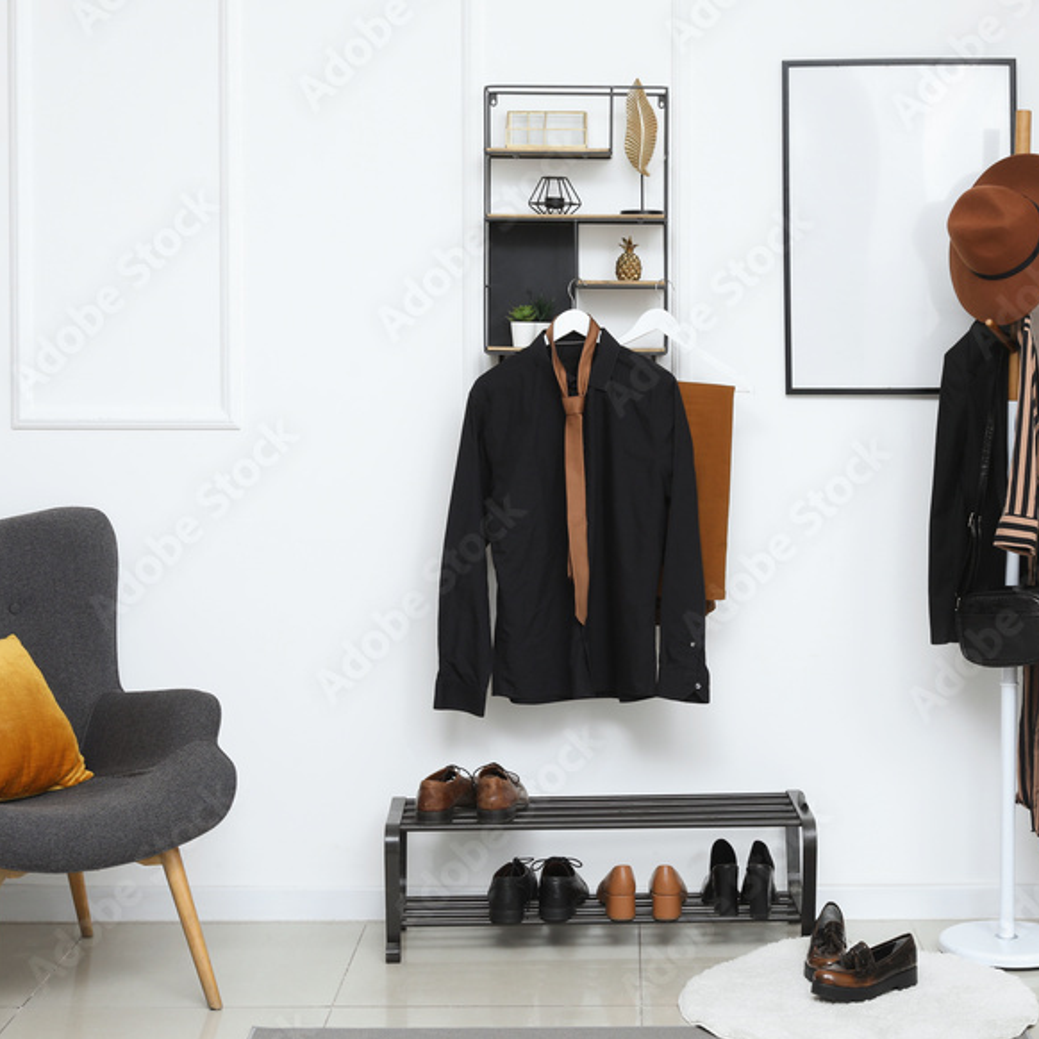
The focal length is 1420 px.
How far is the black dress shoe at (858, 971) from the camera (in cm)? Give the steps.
Edges: (812, 982), (917, 959)
Actual size across the line of sight ≈ 20.7 cm
Apparent size = √((917 − 812)² + (982 − 959)²) = 107 px
Distance = focal length × actual size / apparent size = 1420 × 20.7 / 107 = 274.7 cm
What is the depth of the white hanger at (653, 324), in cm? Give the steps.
Edges: (616, 337), (680, 332)
Actual size across the line of sight ≈ 14.2 cm
Apparent size = √((680 − 616)² + (337 − 332)²) = 64 px
Distance = focal length × actual size / apparent size = 1420 × 14.2 / 64 = 315.1 cm
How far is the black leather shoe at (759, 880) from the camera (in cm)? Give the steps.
Edges: (763, 842), (753, 919)
Actual size across the line of sight ≈ 16.7 cm
Apparent size = √((763 − 753)² + (919 − 842)²) = 78 px
Distance = focal length × actual size / apparent size = 1420 × 16.7 / 78 = 304.0 cm
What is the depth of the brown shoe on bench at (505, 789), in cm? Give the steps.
Edges: (498, 763), (498, 822)
Actual size across the line of sight ≈ 12.8 cm
Apparent size = 822 − 763 = 59 px
Distance = focal length × actual size / apparent size = 1420 × 12.8 / 59 = 308.1 cm
